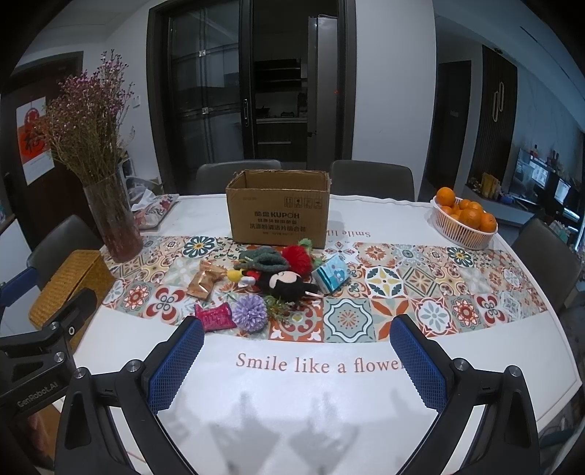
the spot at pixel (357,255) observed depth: 53.6 centimetres
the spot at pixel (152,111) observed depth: 127.4 centimetres
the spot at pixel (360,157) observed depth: 147.7 centimetres
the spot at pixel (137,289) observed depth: 43.4 centimetres
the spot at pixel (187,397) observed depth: 26.5 centimetres
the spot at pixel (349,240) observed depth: 58.2 centimetres
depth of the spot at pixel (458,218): 55.8 centimetres
